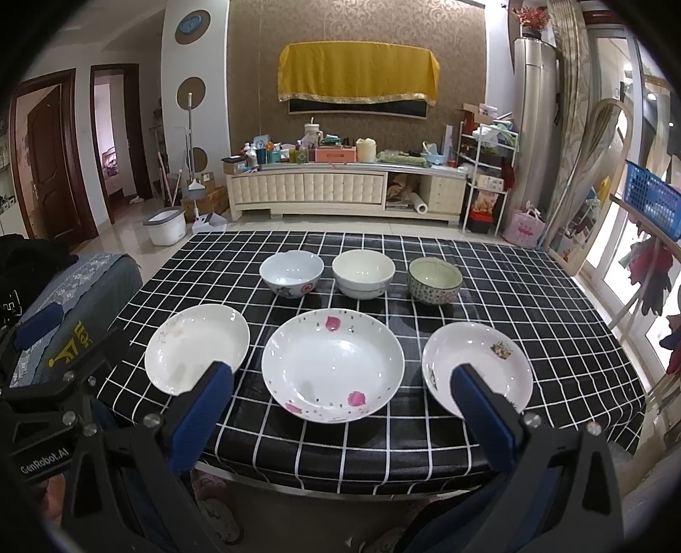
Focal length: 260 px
Ranking the spot at pixel [404, 442] and the spot at pixel [286, 310] by distance from the camera, which comes out farther?
The spot at pixel [286, 310].
Please identify which of the spot at pixel [341, 95] and the spot at pixel [318, 443] is nearest the camera.
The spot at pixel [318, 443].
Between the spot at pixel [164, 349] and the spot at pixel [399, 474], which is at greater depth?
The spot at pixel [164, 349].
Checking: how far is the spot at pixel [192, 417] from my camera right now?
About 0.072 metres.
need distance the spot at pixel [404, 442] to the spot at pixel [192, 417]
About 0.268 metres.
